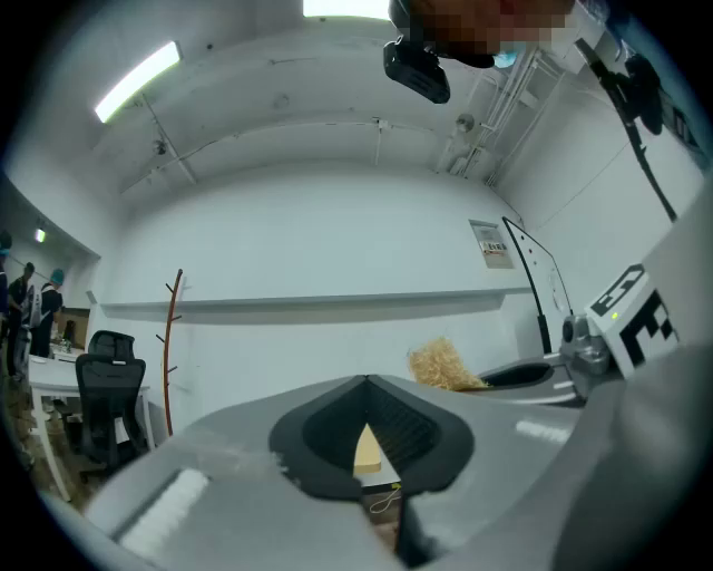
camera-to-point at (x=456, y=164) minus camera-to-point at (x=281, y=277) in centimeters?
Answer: Roughly 55.4 cm.
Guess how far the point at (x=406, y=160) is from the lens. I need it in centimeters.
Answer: Roughly 165.0 cm.
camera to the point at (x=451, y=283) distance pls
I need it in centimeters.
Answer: Roughly 112.2 cm.
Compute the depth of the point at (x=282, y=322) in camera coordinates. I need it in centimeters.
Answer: Roughly 109.7 cm.
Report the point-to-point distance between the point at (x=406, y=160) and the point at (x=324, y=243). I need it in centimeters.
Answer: Roughly 150.2 cm.
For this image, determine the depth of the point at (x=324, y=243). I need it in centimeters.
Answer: Roughly 116.8 cm.
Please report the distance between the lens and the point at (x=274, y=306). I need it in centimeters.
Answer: Roughly 113.0 cm.
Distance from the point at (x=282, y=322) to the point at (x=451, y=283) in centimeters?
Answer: Roughly 123.0 cm.
